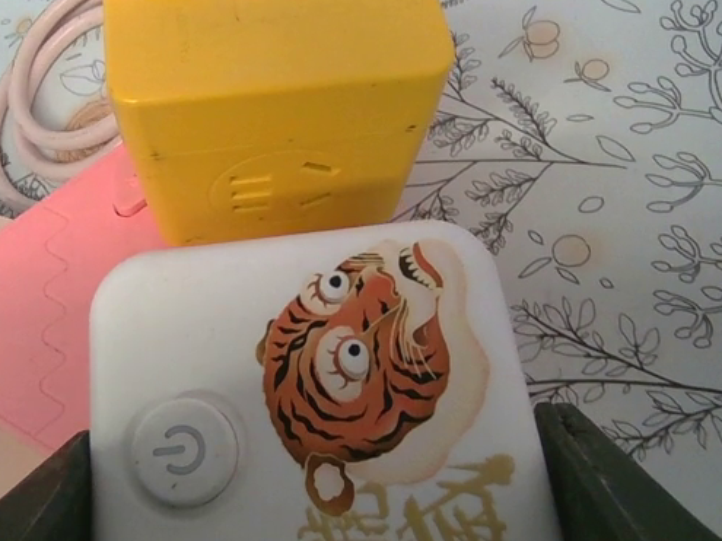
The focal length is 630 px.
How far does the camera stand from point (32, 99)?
0.249 meters

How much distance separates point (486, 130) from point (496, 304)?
0.112m

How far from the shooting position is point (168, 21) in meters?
0.101

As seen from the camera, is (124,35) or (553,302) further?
(553,302)

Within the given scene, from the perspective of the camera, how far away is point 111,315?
8.2 cm

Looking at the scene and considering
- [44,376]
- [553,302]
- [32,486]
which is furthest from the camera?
[553,302]

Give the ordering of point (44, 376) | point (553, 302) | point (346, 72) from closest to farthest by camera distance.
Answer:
point (346, 72) < point (44, 376) < point (553, 302)

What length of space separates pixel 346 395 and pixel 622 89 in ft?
0.460

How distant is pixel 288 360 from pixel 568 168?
0.403 ft

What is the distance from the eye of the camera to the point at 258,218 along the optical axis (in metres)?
0.133

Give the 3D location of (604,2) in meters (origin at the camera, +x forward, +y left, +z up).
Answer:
(0.192, -0.071, 0.079)

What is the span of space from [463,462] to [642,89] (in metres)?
0.138

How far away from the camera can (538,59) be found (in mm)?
191

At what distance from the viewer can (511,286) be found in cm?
17.2

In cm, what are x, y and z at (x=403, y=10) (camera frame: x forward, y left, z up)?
(10.4, -0.7, 4.3)

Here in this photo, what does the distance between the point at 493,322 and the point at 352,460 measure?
0.026 metres

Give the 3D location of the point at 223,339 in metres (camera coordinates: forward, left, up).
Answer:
(0.083, 0.018, -0.009)

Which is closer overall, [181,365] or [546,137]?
[181,365]

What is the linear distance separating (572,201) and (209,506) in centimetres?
13.2

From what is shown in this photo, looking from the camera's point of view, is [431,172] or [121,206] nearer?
[121,206]

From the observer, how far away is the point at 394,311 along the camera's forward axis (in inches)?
3.37

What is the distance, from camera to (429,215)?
0.185 meters

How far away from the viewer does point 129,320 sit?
82mm
